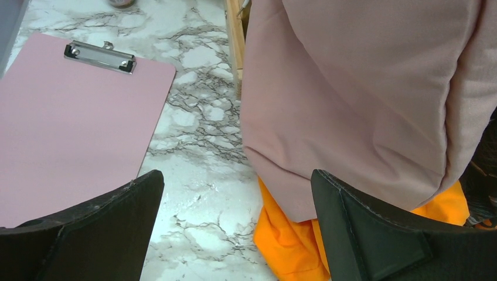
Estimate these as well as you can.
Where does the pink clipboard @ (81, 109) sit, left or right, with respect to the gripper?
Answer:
left
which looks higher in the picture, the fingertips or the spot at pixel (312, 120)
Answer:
the spot at pixel (312, 120)
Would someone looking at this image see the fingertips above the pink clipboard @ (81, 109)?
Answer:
no
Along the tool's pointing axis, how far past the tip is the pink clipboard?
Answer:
0.172 metres
